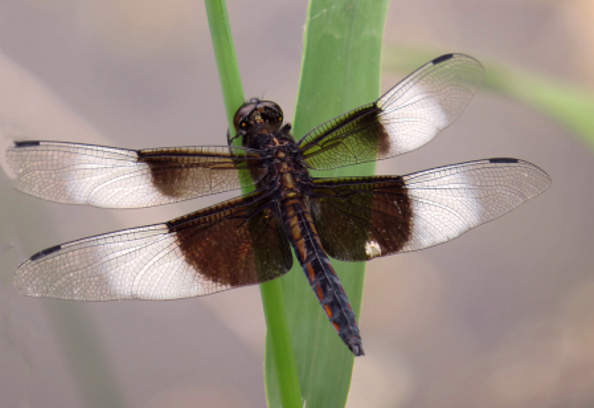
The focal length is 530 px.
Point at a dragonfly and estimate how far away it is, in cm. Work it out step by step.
Location: (273, 198)
Endpoints: (19, 269), (535, 166)
Span in the image = √((535 − 19)² + (269 − 166)²) = 526 px
Real span ≈ 7.8 cm
Depth = focal length × real span / span in the image = 530 × 7.8 / 526 = 7.9 cm
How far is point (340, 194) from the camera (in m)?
0.082
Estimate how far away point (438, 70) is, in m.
0.084
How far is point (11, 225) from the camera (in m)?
0.096
